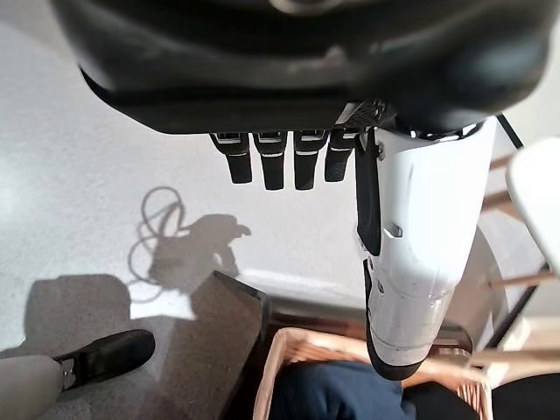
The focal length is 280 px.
Question: camera to the point at (346, 180) distance pls
Report lengths in inches.
Answer: 32.1

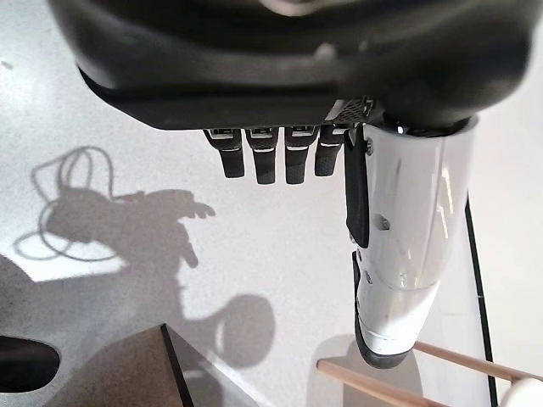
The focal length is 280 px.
Question: camera to the point at (482, 182) distance pls
Report lengths in inches.
Answer: 49.9

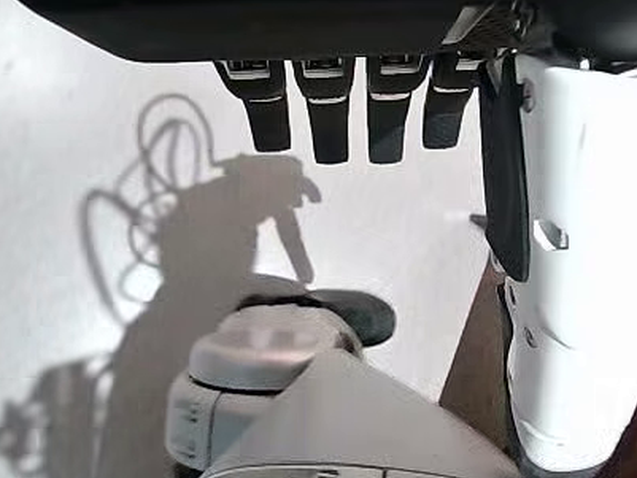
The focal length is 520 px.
Question: camera to the point at (459, 356) distance pls
Report lengths in inches.
Answer: 24.7

